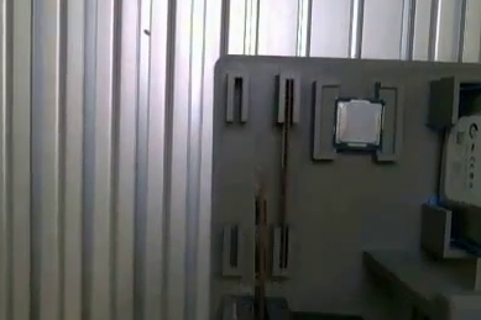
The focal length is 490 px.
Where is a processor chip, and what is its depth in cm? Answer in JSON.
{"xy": [360, 124], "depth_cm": 35.0}
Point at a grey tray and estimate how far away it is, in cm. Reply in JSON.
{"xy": [323, 198], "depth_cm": 36.4}
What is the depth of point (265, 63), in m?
0.35
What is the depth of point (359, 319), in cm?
34.0
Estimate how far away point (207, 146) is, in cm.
36.7
